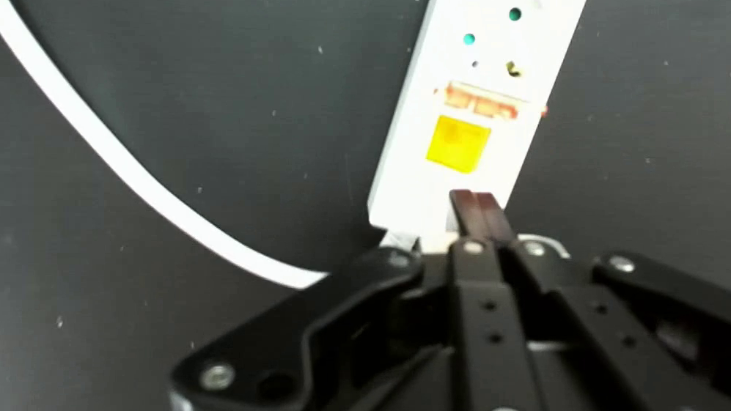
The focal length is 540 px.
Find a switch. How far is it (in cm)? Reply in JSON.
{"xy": [458, 144], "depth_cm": 20.0}
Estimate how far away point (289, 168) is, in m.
0.241
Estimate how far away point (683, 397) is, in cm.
7.4
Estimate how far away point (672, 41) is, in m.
0.224
